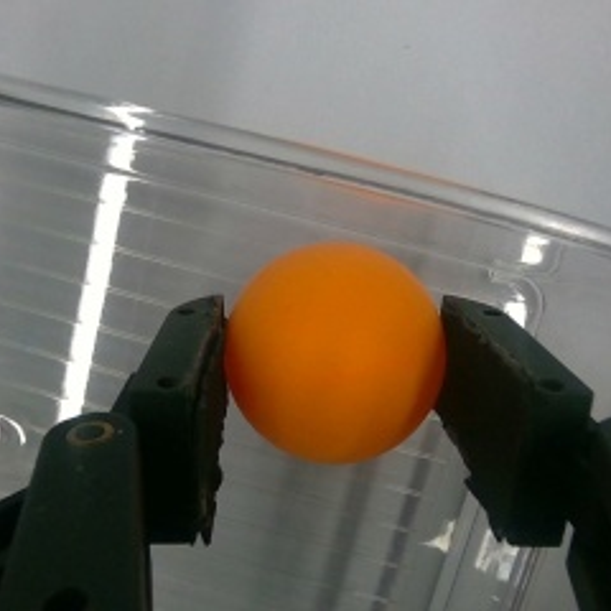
The width of the orange ball is 35 mm.
